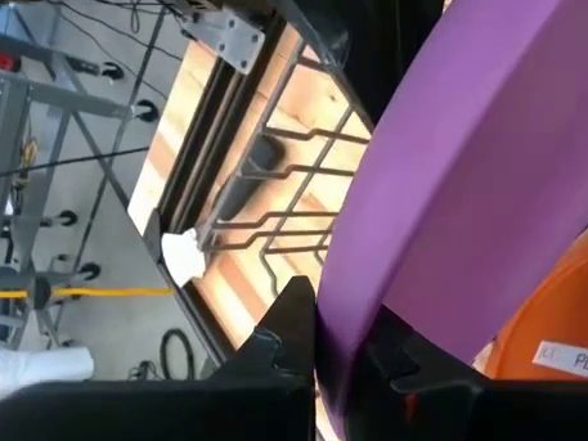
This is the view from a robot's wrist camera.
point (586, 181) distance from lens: 15.6 centimeters.
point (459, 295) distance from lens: 14.9 centimeters.
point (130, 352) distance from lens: 234.9 centimeters.
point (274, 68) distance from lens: 48.8 centimeters.
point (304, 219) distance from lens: 44.7 centimeters.
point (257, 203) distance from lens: 49.8 centimeters.
